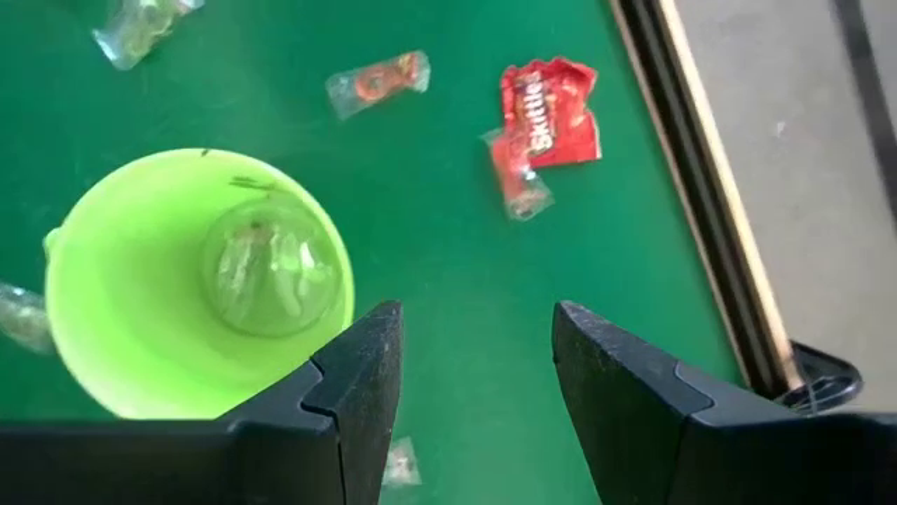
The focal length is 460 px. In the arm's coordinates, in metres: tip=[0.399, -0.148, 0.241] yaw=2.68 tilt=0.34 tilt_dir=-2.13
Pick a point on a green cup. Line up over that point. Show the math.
Green cup: at (198, 282)
Going straight down, the gripper lands at: (448, 268)
Offset right in the image ≈ -0.183 m
Offset up in the image ≈ -0.011 m
Image right, in the arm's axes = (cos(yaw), sin(yaw)) = (cos(2.68), sin(2.68)) = (-0.895, 0.445)
Image up, in the arm's axes = (-sin(yaw), cos(yaw)) = (-0.445, -0.895)
Move = offset right × image right + offset up × image up = -0.183 × (-0.895, 0.445) + (-0.011) × (-0.445, -0.895) = (0.169, -0.072) m
Goal = tip + move = (0.399, -0.148) + (0.169, -0.072) = (0.568, -0.220) m
Distance to move = √(0.169² + (-0.072)²) = 0.184 m
Lined up already (within 0.02 m)? 0.184 ≥ 0.02, so no
